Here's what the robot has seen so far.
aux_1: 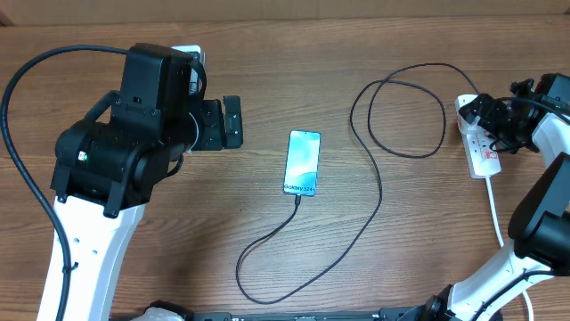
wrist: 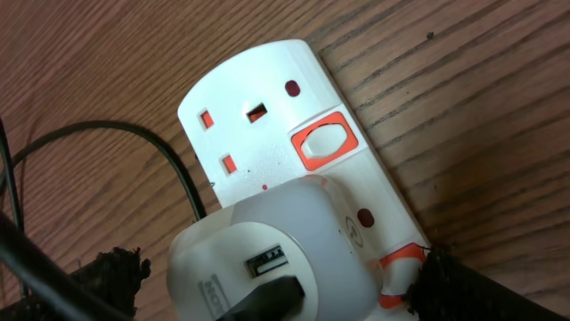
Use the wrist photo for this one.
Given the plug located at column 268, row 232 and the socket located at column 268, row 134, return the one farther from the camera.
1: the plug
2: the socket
2
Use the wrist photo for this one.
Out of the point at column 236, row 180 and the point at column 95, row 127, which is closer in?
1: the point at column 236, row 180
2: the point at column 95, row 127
1
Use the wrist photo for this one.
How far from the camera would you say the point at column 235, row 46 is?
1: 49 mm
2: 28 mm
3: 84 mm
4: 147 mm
4
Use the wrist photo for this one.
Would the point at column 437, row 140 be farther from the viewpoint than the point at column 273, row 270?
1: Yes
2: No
1
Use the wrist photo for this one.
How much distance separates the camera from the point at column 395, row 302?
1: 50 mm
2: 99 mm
2
